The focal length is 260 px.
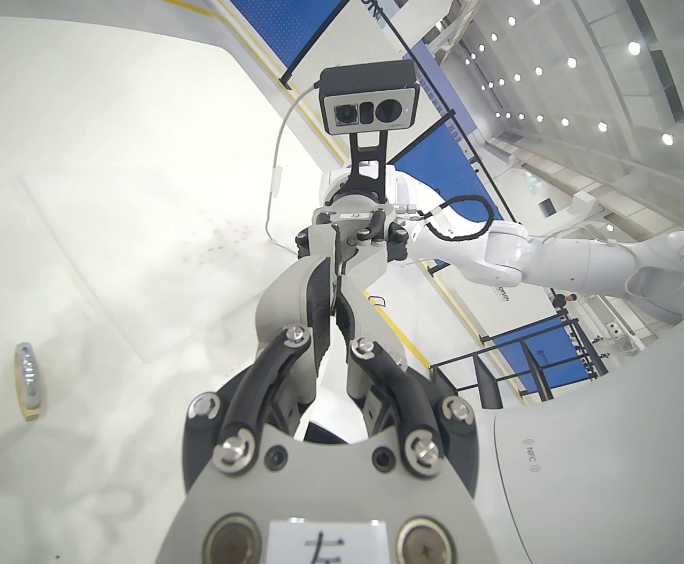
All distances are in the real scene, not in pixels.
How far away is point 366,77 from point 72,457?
0.327 metres

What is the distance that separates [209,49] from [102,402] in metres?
0.685

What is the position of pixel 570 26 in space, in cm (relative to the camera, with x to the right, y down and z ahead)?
(343.7, -367.6, 308.5)

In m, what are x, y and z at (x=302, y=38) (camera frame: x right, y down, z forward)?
(-0.292, -2.368, 2.349)

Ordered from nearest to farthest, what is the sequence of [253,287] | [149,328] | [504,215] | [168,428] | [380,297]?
[168,428] → [149,328] → [253,287] → [380,297] → [504,215]

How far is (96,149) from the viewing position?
25.5 centimetres

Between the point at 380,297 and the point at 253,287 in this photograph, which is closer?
the point at 253,287

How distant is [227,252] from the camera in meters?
0.335

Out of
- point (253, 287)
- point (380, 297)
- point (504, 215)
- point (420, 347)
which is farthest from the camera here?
point (504, 215)

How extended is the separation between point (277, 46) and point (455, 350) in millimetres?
4013

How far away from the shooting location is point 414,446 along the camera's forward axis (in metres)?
0.062

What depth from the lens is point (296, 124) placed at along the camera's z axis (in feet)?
8.171

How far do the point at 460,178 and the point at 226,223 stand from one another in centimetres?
297.5

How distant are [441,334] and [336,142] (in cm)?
264.5

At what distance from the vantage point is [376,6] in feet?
6.847

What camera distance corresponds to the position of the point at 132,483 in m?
0.176

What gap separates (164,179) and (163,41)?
32.9 cm

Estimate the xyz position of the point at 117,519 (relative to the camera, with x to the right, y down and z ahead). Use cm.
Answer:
(-15.2, 16.8, 16.0)

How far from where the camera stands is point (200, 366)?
0.825 feet

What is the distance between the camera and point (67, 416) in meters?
0.165

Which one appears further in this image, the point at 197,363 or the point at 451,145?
the point at 451,145

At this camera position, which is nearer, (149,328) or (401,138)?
(149,328)

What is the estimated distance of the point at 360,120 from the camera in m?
0.182
